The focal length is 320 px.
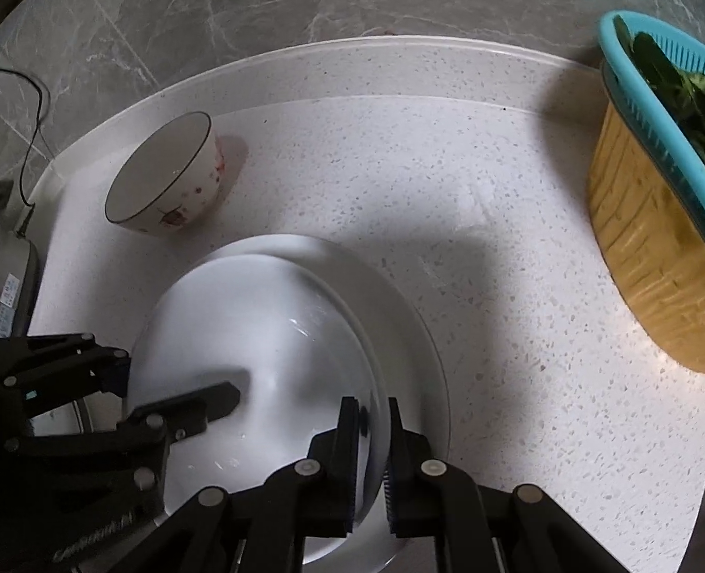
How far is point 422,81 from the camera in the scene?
24.0 centimetres

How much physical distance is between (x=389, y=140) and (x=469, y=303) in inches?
5.86

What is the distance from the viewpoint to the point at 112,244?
28.2 centimetres

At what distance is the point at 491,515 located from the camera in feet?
0.183

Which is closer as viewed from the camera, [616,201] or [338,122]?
[616,201]

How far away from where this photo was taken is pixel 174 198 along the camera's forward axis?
0.192m

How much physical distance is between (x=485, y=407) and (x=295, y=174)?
8.51 inches

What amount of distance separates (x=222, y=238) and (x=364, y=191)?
0.115m

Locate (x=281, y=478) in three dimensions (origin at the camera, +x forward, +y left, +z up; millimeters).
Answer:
(67, 18, -47)

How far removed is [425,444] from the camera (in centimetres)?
8.4

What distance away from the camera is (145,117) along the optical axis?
32.5cm

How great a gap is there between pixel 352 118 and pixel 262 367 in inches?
8.83

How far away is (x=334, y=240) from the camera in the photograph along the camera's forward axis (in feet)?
0.687

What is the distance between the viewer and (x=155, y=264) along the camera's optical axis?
0.246 m

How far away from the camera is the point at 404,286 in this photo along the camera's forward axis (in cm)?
18.6

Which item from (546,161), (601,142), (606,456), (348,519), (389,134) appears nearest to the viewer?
(348,519)

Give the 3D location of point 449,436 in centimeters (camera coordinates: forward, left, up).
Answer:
(13.9, -4.8, -7.3)

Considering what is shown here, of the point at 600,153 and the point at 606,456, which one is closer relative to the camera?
the point at 606,456

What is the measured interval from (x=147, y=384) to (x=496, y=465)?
0.192m

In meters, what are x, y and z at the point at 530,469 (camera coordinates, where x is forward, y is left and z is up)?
(0.129, -0.096, -0.095)

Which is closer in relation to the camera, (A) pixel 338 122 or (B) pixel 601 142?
(B) pixel 601 142

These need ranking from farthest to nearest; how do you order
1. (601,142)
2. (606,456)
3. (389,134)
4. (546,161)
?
1. (389,134)
2. (546,161)
3. (601,142)
4. (606,456)

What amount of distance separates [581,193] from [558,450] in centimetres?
18.1
